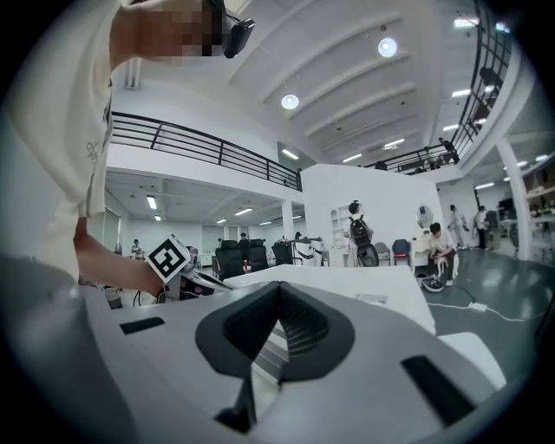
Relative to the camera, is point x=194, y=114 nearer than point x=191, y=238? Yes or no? Yes
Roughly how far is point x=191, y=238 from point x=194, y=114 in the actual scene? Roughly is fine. ~568 centimeters
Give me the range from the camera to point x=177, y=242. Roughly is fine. ~21 centimeters
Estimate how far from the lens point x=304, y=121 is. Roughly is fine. ~514 centimeters
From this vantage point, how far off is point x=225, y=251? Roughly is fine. ~213 centimeters
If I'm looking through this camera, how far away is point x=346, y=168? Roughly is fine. ~355 centimeters
